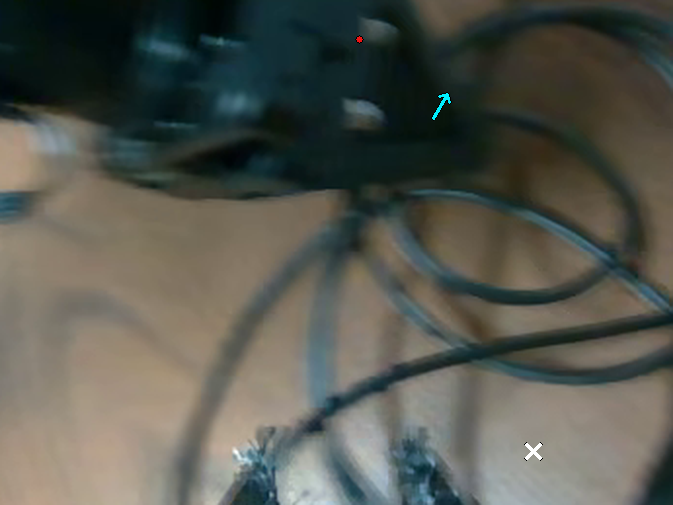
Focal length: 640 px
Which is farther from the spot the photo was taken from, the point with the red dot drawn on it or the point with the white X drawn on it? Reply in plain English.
That's the point with the white X drawn on it.

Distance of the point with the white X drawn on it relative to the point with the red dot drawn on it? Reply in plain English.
Just about 13.1 cm.

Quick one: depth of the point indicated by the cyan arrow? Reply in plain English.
The camera is 17.4 cm from the point indicated by the cyan arrow.

